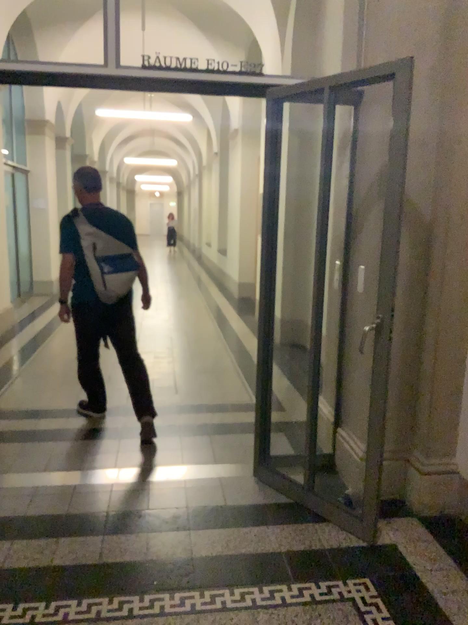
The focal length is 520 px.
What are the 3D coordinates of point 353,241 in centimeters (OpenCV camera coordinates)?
(66, -35, 288)

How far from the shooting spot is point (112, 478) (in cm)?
295

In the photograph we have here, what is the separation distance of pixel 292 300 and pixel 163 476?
2.02 m

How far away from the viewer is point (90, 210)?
11.3 ft

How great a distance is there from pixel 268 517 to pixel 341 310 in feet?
3.94

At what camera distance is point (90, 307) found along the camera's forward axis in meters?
3.46

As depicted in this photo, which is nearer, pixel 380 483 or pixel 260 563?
pixel 260 563

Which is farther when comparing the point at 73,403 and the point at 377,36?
the point at 73,403

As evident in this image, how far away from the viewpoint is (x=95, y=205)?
3.47m

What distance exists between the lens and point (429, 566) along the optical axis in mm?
2271

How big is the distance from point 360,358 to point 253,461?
921 millimetres

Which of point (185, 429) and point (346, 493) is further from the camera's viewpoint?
point (185, 429)

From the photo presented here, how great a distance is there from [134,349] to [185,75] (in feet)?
5.76

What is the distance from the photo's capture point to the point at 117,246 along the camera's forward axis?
3453 mm

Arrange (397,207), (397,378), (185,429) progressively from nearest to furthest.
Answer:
1. (397,207)
2. (397,378)
3. (185,429)

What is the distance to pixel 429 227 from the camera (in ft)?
8.66

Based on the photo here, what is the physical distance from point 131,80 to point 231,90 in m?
0.52

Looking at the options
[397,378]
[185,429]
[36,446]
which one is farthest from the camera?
[185,429]

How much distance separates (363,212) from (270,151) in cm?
61

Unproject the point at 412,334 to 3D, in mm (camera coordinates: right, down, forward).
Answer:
(953, 153, 2795)

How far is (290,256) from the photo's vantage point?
4.55 m

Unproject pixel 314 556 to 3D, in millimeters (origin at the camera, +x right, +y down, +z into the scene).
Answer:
(360, 1109, 2322)

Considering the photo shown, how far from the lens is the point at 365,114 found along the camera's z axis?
106 inches
